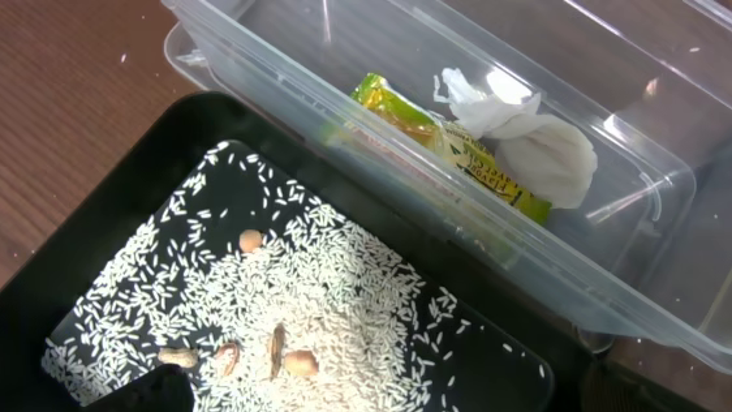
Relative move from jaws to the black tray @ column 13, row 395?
Left: 183mm / down: 91mm / forward: 81mm.
